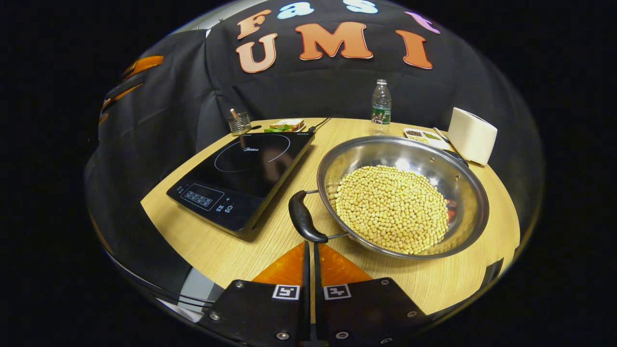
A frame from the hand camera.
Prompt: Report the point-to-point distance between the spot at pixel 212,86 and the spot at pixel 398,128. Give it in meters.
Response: I'd say 1.262 m.

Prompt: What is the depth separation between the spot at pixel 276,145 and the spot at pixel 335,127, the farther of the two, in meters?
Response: Around 0.225 m deeper.

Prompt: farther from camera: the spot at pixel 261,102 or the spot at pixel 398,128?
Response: the spot at pixel 261,102

